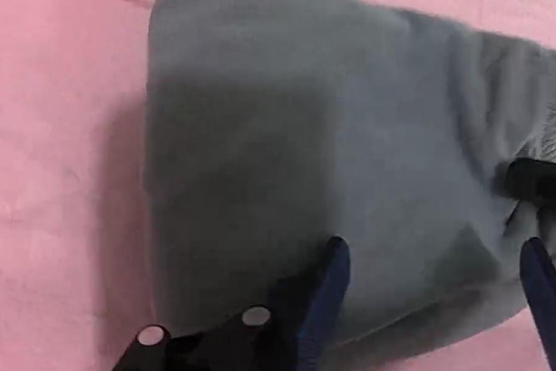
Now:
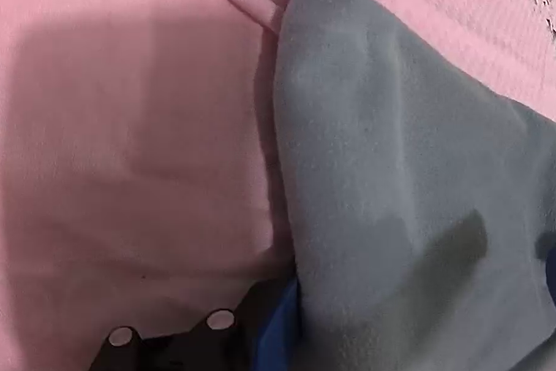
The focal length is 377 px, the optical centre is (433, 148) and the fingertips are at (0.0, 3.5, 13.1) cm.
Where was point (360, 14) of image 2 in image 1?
out of view
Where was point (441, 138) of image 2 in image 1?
[312, 52]
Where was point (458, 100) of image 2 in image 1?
[324, 13]
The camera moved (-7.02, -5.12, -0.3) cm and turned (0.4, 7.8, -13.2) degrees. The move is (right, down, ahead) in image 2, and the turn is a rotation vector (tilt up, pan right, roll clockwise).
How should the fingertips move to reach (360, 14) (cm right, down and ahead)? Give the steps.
Same point in image 1: out of view, so can't triangulate
Depth ≈ 12.0 cm
Right of the camera ≈ -2.5 cm
Down from the camera ≈ -4.5 cm
Offset = (right, down, depth) - fingertips = (-2.5, -4.5, 12.0) - (0.0, 3.5, 13.1) = (-2.5, -8.0, -1.1) cm
Would closing now pinch that exact spot? no
